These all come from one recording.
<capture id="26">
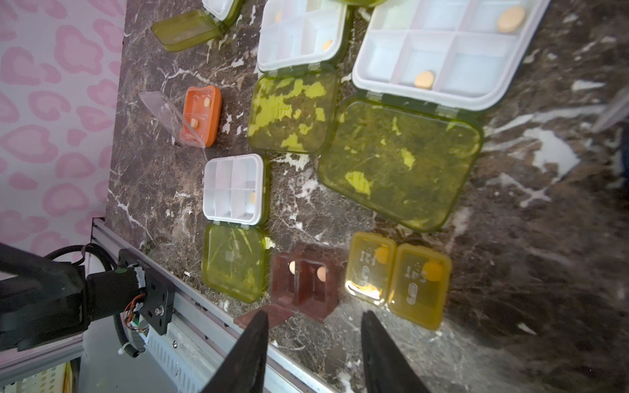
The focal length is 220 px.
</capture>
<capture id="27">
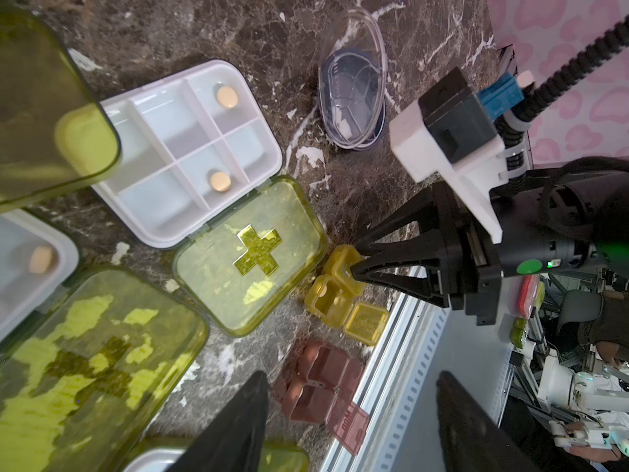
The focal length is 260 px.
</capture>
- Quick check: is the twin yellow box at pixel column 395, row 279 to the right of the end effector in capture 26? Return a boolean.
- true
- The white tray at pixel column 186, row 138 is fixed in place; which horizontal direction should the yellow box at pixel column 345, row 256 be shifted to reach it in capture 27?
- left
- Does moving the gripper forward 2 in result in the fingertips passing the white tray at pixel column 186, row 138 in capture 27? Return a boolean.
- false
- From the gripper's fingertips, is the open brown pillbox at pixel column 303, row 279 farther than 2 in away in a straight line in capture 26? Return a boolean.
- true
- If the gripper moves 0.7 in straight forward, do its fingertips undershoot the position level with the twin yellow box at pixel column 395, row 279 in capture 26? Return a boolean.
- true
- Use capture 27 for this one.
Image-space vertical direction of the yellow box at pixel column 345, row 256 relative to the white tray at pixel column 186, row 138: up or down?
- down
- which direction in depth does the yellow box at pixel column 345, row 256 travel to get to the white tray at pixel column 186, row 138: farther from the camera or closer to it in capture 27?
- closer
